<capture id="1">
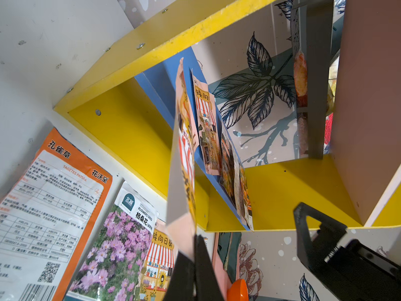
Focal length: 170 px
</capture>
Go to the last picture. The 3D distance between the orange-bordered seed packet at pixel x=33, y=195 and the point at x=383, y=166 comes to 479 mm.
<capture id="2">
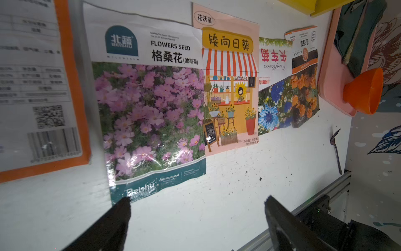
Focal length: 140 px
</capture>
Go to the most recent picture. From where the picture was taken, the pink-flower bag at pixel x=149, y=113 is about 147 mm away.
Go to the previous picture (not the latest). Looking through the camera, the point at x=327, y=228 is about 215 mm away.
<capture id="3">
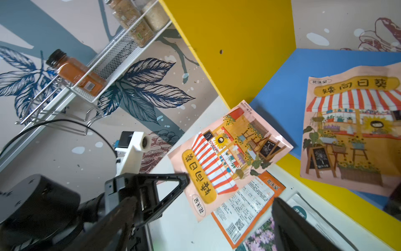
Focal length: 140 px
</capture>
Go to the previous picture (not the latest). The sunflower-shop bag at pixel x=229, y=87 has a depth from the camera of 198 mm.
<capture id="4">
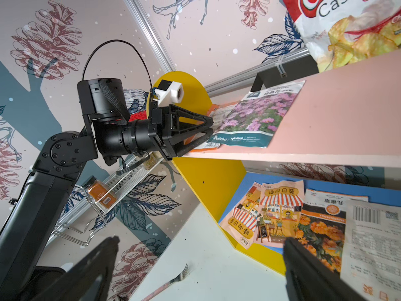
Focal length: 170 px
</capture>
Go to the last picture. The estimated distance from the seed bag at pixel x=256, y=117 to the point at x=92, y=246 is 710 mm.
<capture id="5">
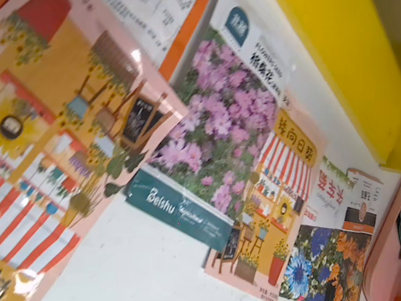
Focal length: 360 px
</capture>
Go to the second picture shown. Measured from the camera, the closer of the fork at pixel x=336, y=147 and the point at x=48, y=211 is the point at x=48, y=211.
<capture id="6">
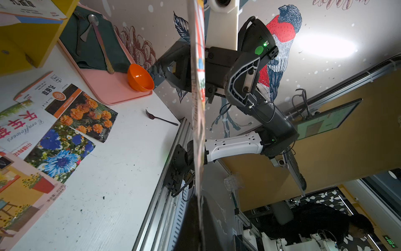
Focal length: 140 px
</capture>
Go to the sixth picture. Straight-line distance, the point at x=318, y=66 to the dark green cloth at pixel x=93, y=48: 899 mm.
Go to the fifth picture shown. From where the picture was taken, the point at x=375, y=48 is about 444 mm away.
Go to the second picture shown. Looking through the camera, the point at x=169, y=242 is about 183 mm away.
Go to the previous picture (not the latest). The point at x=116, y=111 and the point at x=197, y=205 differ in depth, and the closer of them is the point at x=116, y=111.
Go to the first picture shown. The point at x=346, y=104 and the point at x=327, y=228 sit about 263 mm from each other.
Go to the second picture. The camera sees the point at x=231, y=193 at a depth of 230 mm.
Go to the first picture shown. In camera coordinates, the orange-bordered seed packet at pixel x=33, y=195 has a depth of 175 mm.
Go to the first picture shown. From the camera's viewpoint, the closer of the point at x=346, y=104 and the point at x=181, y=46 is the point at x=181, y=46.
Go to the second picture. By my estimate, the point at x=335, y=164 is 453 mm from the camera.
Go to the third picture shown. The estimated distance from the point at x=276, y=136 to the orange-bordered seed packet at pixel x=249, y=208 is 190 mm.
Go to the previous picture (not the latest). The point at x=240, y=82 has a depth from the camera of 286 mm.
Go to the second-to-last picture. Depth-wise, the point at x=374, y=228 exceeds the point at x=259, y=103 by 237 mm.
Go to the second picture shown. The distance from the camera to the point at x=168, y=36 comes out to 147 mm.
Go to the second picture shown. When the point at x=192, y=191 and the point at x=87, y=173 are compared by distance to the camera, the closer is the point at x=87, y=173.
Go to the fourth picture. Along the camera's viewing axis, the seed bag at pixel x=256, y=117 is 281 mm out.
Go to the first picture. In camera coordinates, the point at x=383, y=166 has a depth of 279 mm.
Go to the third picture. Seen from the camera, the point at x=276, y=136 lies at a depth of 225 mm.
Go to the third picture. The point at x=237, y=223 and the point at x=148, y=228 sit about 302 mm from each other.
